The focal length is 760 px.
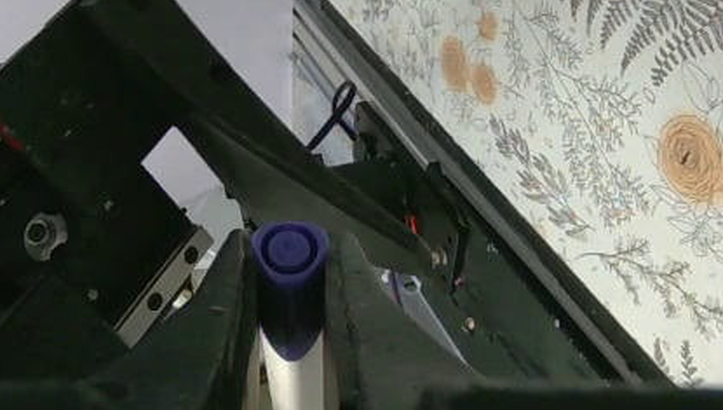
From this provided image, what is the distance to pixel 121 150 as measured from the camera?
224mm

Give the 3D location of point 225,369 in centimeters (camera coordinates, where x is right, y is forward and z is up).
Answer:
(-1.4, 7.9, -1.7)

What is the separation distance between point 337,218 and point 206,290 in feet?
0.37

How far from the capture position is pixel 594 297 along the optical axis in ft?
1.48

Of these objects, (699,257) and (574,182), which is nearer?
(699,257)

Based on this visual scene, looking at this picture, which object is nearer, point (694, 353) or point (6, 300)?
point (6, 300)

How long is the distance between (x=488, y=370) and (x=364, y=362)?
1.692 ft

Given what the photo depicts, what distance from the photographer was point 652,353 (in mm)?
409

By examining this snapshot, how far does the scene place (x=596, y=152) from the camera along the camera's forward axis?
41.3 centimetres

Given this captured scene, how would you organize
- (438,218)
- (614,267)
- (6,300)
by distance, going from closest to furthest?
(6,300) → (614,267) → (438,218)

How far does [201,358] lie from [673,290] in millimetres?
347

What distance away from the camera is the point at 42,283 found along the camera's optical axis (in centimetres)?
21.2

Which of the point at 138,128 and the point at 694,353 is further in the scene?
the point at 694,353

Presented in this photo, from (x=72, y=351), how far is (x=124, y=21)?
3.84 inches

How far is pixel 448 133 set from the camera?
1.869ft

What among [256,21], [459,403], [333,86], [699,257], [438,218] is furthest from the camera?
[256,21]

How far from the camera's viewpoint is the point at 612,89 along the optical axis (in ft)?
1.28

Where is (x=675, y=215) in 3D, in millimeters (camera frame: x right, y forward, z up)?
(148, 372, -4)

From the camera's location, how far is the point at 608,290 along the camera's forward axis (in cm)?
43.0

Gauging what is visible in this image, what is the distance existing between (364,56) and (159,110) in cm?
48.1

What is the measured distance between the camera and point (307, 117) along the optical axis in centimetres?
88.6

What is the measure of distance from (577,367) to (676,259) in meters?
0.12

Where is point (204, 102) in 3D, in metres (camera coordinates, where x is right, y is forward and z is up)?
(-0.046, 0.214, 0.030)
